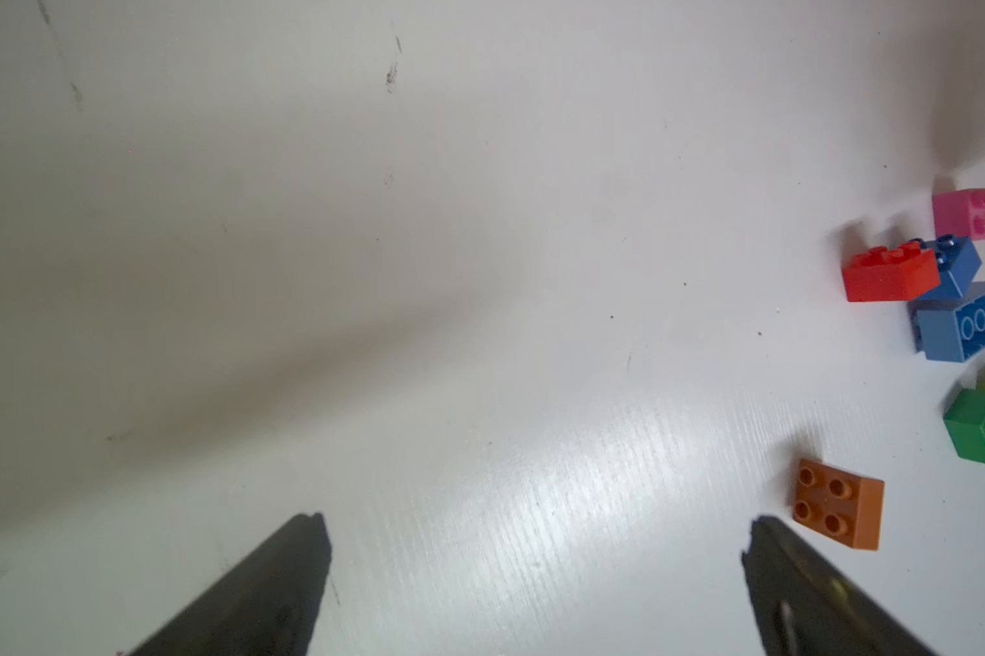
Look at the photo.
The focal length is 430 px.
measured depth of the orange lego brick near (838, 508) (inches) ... 8.7
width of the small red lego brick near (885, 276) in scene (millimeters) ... 27
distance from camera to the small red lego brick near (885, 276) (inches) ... 9.3
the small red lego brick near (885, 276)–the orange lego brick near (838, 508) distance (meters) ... 0.118
